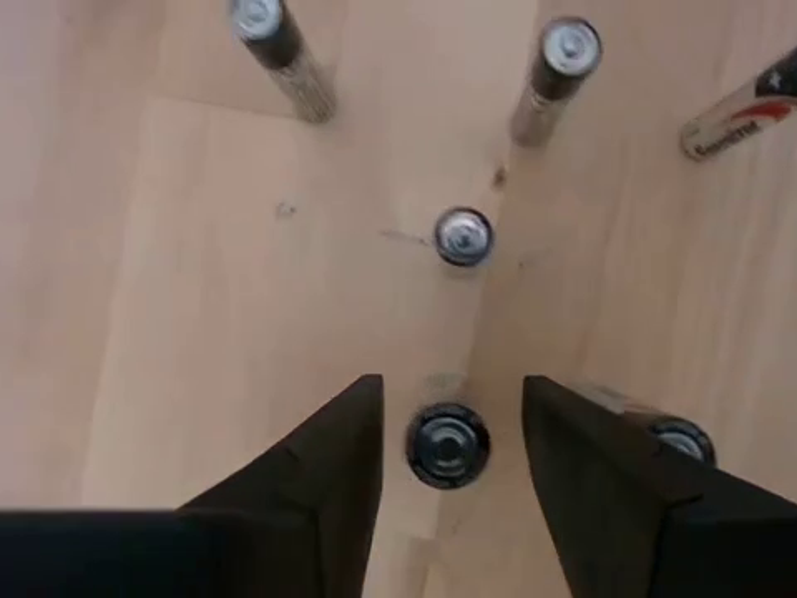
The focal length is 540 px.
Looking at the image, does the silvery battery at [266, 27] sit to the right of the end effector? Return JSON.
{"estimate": false}

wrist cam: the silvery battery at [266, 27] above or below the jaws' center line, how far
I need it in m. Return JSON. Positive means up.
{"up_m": 0.069}

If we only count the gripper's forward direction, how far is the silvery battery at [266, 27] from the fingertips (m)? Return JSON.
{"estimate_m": 0.007}

